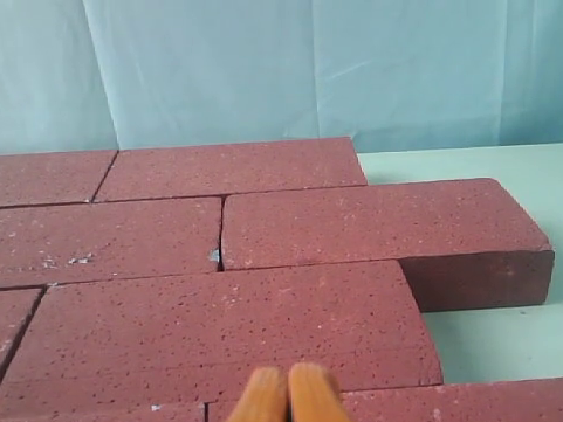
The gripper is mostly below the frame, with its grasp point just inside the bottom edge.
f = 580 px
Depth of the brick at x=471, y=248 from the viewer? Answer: 40.8 centimetres
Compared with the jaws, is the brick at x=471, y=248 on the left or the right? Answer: Right
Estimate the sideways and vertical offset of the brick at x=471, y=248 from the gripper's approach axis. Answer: Right by 12.9 centimetres; down by 6.6 centimetres
